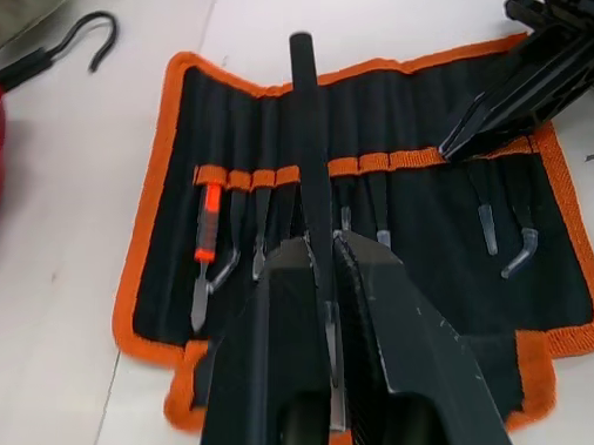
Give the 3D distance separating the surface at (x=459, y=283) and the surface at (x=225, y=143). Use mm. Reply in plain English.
Estimated: 139 millimetres.
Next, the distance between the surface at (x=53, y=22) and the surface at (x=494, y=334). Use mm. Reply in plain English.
Around 416 millimetres, point to point.
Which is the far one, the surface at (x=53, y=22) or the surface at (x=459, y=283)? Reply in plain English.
It would be the surface at (x=53, y=22).
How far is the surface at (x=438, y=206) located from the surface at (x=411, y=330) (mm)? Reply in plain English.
I get 154 millimetres.
